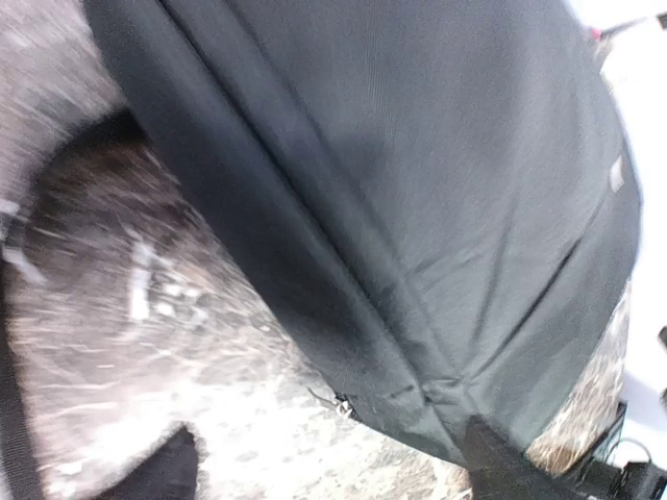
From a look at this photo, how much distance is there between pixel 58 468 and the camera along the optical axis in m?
0.13

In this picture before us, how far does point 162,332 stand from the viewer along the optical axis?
163mm

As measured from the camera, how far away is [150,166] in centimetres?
16.1

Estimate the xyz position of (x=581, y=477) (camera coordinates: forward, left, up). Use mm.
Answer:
(372, -394, -348)

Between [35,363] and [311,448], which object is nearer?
[35,363]

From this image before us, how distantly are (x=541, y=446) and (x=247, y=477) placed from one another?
343 millimetres

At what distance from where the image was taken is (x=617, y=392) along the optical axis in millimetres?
443

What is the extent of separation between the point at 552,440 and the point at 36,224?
1.716 ft

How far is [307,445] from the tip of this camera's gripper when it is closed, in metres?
0.12

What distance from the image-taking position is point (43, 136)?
135mm

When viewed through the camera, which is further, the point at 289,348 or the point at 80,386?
the point at 289,348

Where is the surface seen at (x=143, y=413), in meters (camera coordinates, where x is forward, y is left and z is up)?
(0.156, 0.094, -0.084)

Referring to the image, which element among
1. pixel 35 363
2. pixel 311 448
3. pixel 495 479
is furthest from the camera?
pixel 311 448

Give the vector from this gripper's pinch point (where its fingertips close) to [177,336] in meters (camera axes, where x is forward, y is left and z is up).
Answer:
(0.074, 0.076, 0.011)

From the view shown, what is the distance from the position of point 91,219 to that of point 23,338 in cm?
7.1

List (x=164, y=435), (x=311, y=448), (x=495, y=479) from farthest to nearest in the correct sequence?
(x=311, y=448) > (x=164, y=435) > (x=495, y=479)

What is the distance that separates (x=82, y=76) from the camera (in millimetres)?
142

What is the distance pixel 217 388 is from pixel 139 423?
0.157ft

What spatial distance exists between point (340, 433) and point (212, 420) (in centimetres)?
8.2

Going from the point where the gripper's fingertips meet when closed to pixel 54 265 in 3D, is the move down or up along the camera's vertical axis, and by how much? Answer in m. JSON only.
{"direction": "up", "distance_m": 0.047}

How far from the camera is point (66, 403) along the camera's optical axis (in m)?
0.14

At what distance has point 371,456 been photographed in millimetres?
216

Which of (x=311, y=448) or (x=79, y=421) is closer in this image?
(x=79, y=421)

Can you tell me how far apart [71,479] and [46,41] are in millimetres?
241

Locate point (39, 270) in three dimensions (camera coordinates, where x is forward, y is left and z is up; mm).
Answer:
(135, 139, -9)

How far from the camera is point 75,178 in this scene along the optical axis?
0.14 metres

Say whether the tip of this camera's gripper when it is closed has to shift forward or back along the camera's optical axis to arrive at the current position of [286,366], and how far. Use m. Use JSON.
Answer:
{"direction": "forward", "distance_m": 0.099}
